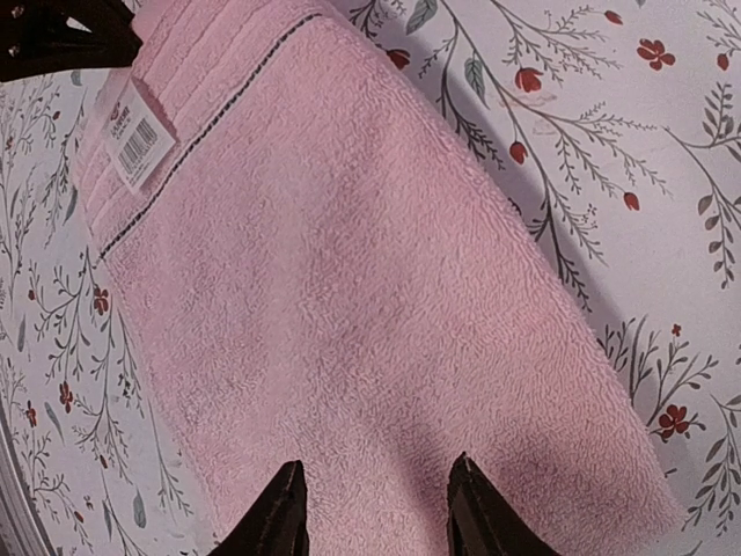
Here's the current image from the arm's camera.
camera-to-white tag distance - 14 cm
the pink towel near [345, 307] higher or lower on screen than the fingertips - Higher
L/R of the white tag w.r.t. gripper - Left
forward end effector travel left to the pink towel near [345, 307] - 5 cm
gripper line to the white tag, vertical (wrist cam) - Up by 8 cm
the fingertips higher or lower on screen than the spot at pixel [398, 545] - Higher
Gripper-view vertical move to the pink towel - Up
